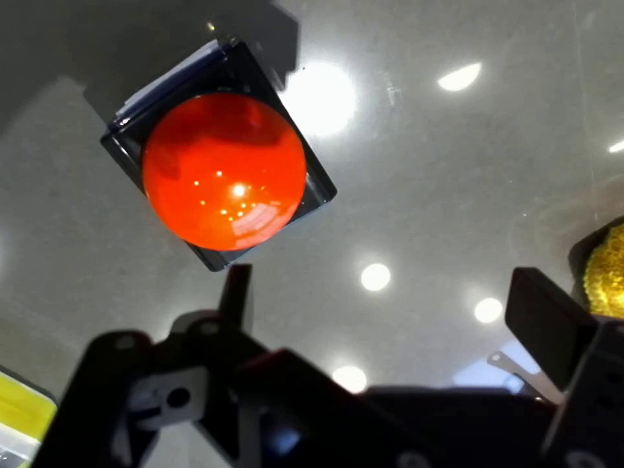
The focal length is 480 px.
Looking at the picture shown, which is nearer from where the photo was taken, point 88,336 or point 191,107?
point 191,107

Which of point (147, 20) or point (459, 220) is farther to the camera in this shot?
point (459, 220)

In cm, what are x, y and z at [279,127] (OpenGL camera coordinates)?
(-1.6, 5.4, -24.2)

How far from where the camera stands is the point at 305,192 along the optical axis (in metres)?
0.276

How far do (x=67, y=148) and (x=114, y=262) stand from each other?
0.090 metres

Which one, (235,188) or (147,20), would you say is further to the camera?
(147,20)

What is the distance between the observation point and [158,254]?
35.9 centimetres

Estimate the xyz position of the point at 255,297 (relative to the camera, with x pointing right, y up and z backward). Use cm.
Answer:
(-4.7, -5.2, -39.2)

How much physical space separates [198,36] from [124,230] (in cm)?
14.6

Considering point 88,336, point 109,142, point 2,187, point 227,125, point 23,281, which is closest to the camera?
point 227,125

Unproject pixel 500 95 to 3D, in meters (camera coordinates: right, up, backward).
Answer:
(0.138, 0.101, -0.356)

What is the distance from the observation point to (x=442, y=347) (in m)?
0.451

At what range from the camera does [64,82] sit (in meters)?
0.298

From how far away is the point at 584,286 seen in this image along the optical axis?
0.435m

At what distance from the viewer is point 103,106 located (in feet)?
1.010

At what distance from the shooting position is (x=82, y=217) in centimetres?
33.6

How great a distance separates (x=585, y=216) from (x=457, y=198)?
4.86 inches

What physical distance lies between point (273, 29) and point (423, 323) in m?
0.278

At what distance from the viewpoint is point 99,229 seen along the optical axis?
343 mm

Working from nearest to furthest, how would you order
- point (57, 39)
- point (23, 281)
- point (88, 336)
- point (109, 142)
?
point (109, 142) < point (57, 39) < point (23, 281) < point (88, 336)

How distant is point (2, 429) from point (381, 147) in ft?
1.084

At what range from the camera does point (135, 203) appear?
0.339 meters
